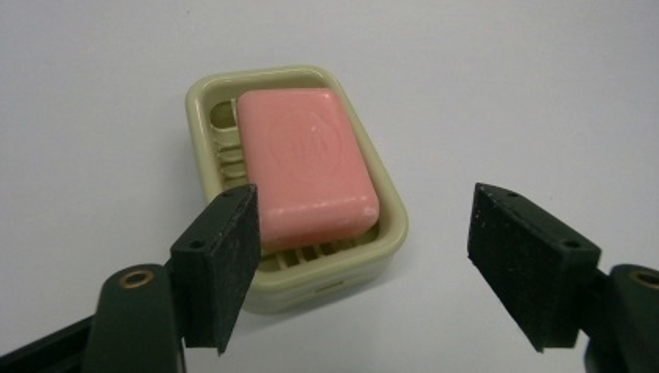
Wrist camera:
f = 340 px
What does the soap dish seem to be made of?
Plastic
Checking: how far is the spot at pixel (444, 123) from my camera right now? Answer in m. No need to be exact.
0.24
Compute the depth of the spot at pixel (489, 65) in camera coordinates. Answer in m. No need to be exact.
0.28
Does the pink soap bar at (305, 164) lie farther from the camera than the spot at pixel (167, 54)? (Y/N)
N.
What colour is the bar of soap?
Pink
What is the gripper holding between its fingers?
The gripper is not holding anything; its fingers are open.
